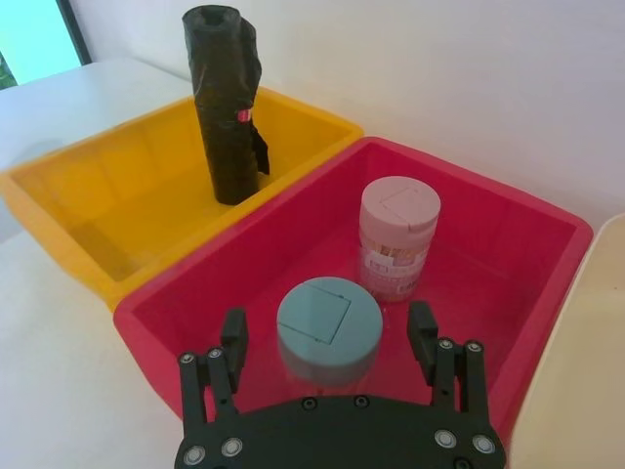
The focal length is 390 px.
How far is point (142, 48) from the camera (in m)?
0.626
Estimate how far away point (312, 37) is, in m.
0.400
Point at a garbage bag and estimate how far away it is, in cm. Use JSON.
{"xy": [225, 63], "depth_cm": 26.8}
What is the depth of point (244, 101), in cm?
29.6
